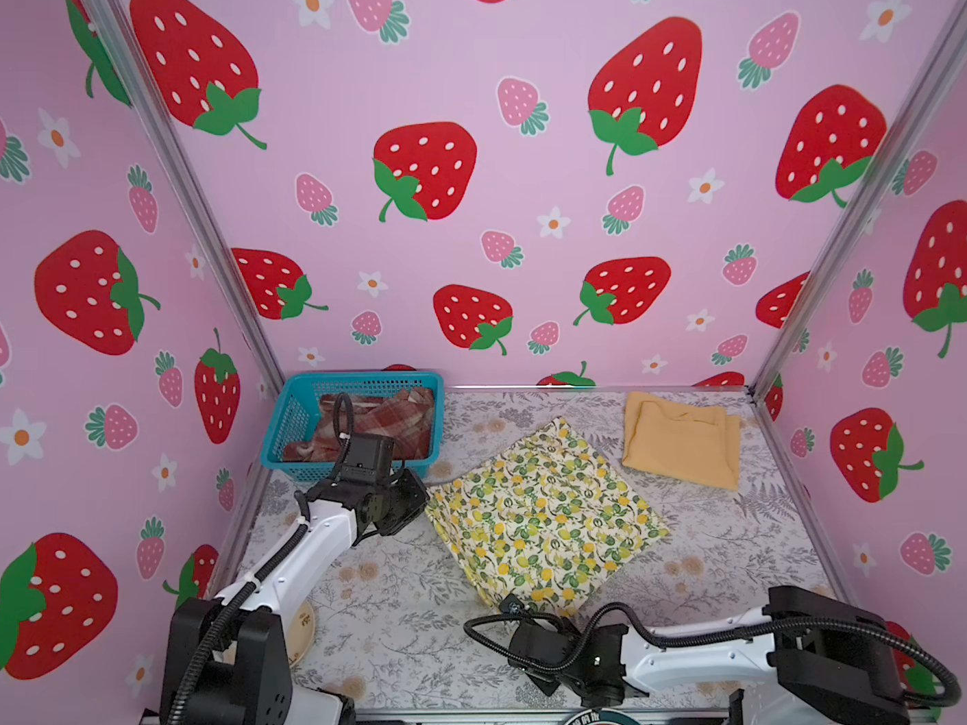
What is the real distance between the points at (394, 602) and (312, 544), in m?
0.405
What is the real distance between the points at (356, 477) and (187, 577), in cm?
46.6
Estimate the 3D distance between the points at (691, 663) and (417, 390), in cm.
80.5
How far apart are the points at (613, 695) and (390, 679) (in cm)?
40.1
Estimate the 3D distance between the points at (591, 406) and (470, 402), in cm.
29.4
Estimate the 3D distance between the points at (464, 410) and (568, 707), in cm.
67.1
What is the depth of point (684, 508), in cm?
103.0
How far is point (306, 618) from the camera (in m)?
0.876
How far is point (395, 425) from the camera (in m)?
1.107
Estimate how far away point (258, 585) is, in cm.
46.7
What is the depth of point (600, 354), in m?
1.195
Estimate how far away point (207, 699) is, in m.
0.432
